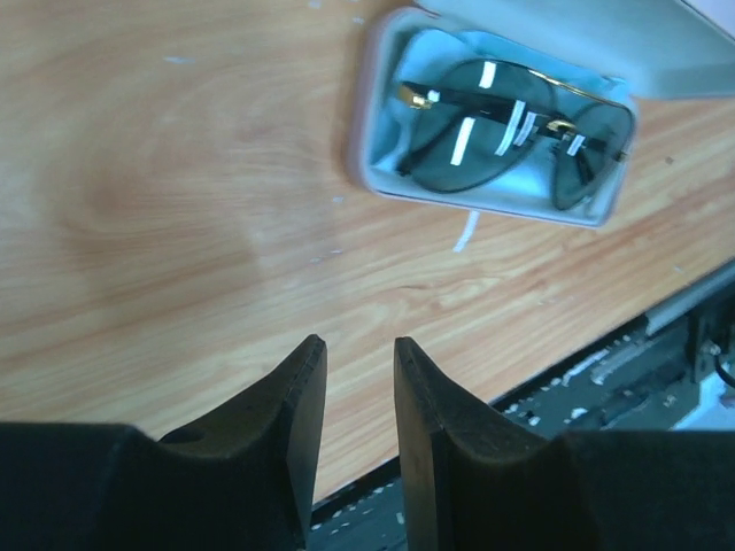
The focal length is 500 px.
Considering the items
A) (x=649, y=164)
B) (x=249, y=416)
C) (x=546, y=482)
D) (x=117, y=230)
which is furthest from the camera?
(x=649, y=164)

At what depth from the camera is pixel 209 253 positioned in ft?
0.585

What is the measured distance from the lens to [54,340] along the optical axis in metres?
0.159

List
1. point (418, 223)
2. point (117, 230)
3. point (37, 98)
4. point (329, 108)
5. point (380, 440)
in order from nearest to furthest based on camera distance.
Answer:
1. point (37, 98)
2. point (117, 230)
3. point (329, 108)
4. point (418, 223)
5. point (380, 440)

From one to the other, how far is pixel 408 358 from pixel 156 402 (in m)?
0.112

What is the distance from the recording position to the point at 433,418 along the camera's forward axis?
0.083 meters

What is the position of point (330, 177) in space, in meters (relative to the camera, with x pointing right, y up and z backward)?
(-0.015, 0.038, -0.195)

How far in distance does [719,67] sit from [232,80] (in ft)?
0.646

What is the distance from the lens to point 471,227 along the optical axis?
0.241 metres

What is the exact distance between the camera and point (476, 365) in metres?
0.269

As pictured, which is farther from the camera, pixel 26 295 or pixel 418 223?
pixel 418 223

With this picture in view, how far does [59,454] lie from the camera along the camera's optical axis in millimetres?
32

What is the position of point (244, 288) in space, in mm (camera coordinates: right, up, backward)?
(-47, -5, -189)

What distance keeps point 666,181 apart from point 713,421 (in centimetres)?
27.3

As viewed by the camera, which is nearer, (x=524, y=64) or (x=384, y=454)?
(x=524, y=64)

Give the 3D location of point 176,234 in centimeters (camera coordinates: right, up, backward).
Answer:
(-6.6, 1.4, -17.1)

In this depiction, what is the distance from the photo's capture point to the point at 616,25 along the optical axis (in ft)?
0.608

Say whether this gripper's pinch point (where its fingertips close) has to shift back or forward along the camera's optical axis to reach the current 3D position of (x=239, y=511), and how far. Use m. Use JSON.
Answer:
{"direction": "back", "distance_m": 0.097}

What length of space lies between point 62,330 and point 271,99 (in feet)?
0.345

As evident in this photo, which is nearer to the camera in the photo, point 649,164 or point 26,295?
point 26,295

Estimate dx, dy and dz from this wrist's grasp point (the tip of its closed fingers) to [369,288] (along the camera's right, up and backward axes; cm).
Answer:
(0.4, 1.4, -7.0)

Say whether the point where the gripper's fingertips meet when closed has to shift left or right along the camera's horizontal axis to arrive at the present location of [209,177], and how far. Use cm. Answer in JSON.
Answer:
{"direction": "left", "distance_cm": 5.2}

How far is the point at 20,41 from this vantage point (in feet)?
0.444

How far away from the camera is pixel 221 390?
7.69 inches

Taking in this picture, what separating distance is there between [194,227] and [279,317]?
1.96 inches

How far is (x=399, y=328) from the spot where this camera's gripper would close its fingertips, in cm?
8.7
